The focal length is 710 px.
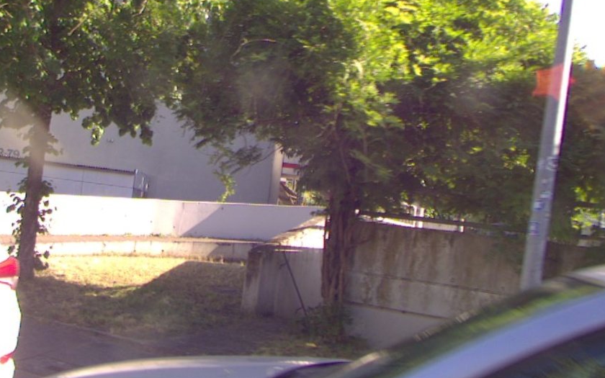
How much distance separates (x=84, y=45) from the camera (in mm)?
9249

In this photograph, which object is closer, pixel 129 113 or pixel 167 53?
pixel 167 53

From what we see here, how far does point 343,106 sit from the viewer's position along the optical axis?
303 inches

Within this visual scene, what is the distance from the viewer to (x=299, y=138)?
345 inches

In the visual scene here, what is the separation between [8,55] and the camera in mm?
8727

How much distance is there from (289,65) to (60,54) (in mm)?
4070

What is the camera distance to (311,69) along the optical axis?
7.21 metres

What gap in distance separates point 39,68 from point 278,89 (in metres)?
3.25

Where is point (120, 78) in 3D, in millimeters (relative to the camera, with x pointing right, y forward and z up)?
(-2583, 9903, 1519)

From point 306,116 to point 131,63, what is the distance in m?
2.61

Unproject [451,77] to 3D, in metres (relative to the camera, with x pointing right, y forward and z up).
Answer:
(1.43, 7.41, 1.05)

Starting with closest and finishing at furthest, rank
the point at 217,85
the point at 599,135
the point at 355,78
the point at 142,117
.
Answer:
the point at 355,78 < the point at 599,135 < the point at 217,85 < the point at 142,117

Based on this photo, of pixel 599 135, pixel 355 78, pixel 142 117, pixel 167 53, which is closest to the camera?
pixel 355 78

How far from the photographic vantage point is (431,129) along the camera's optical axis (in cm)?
930

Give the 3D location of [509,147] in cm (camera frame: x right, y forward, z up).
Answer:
(208, 782, 41)

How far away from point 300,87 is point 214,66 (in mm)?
1134

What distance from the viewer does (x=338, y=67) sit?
282 inches

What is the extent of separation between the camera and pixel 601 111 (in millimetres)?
7879

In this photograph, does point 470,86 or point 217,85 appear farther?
point 217,85

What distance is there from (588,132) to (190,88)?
4566mm

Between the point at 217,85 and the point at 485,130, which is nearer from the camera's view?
the point at 485,130

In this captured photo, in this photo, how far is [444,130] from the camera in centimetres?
833

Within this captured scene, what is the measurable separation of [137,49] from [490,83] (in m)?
4.43
